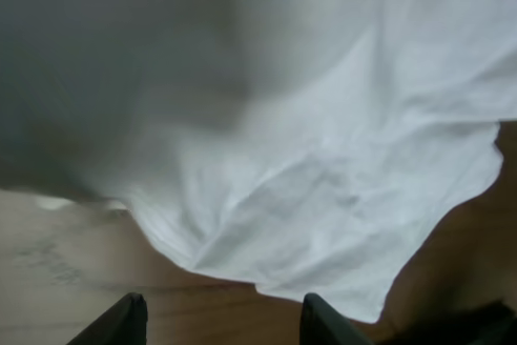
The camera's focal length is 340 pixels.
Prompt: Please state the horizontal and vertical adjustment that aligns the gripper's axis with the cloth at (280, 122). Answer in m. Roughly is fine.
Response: The gripper should go 0.03 m to the right and 0.03 m up.

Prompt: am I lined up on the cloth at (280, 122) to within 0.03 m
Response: No.

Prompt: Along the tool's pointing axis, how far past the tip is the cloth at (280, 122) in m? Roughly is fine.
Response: Close to 0.09 m.

